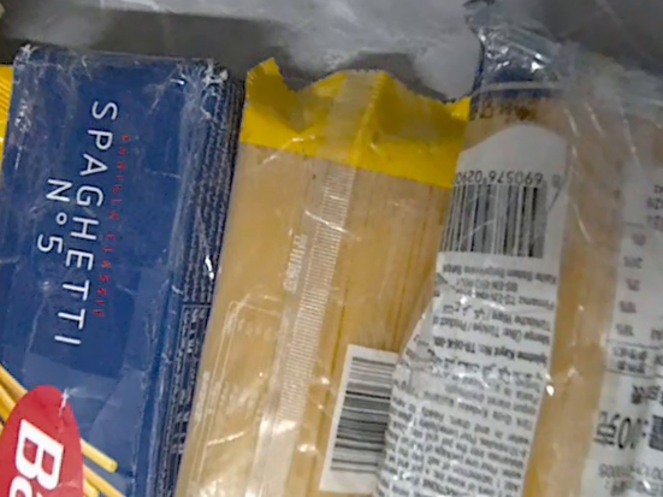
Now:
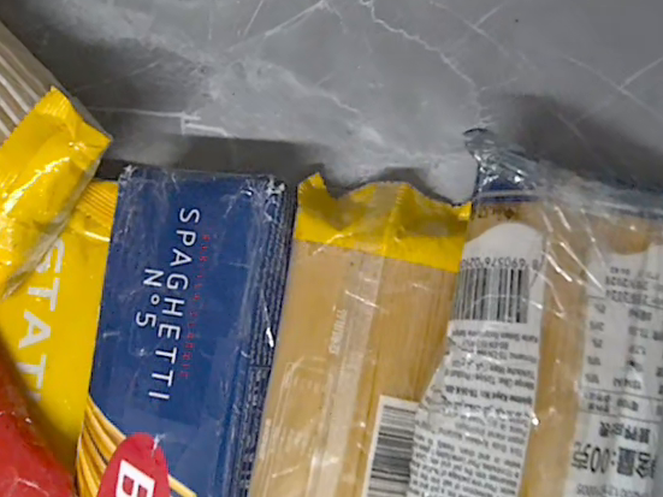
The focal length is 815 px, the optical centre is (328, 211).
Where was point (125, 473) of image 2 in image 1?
[27, 436]
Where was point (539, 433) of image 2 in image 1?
[554, 401]
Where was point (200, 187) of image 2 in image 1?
[118, 73]
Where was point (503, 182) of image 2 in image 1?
[516, 70]
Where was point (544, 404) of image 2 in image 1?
[562, 364]
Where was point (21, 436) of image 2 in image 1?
out of view
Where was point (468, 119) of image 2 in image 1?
out of view
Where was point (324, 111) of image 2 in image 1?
out of view
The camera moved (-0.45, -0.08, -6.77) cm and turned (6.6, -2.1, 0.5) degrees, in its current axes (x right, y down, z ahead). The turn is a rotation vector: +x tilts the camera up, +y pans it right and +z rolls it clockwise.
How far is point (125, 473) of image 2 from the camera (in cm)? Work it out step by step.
In image 1: (27, 436)
Lens distortion: small, but non-square pixels can throw off triangulation
Depth ≈ 30.0 cm
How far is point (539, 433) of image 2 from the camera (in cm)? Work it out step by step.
In image 1: (554, 401)
Lens distortion: small, but non-square pixels can throw off triangulation
Depth ≈ 25.5 cm
